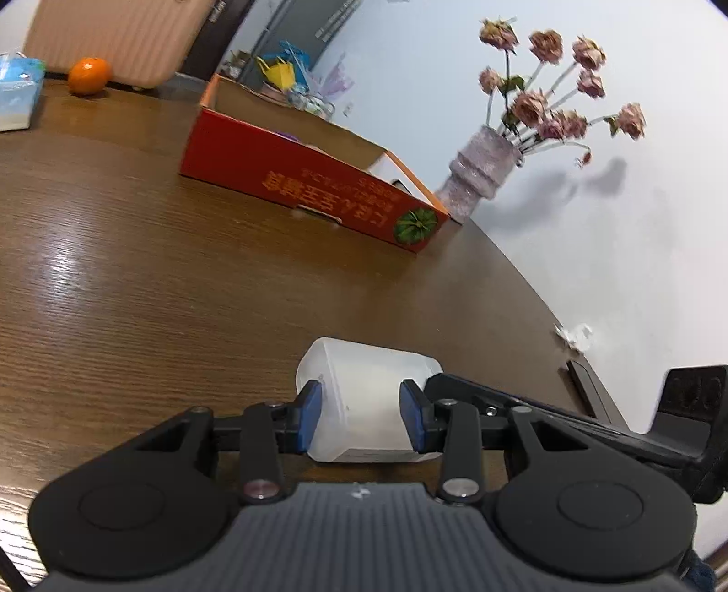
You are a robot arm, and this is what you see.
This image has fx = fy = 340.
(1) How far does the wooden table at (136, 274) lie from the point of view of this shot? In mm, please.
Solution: 174 millimetres
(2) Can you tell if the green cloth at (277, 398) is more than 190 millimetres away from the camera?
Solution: not visible
